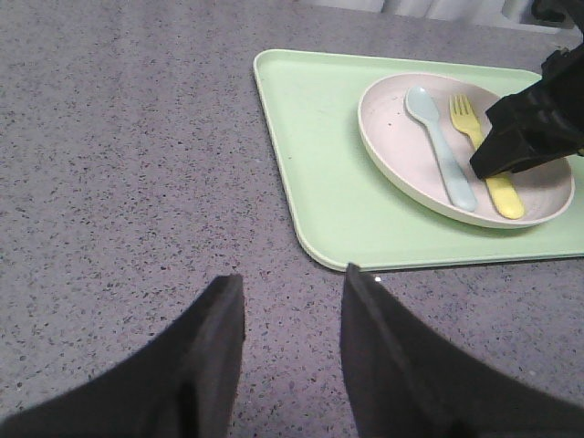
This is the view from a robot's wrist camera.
the surface at (x=149, y=107) camera range (mm) = 381
the surface at (x=381, y=421) z-depth (mm) = 83
range to the surface at (x=143, y=320) (mm) = 258
the surface at (x=479, y=166) depth (from camera) (mm) = 389
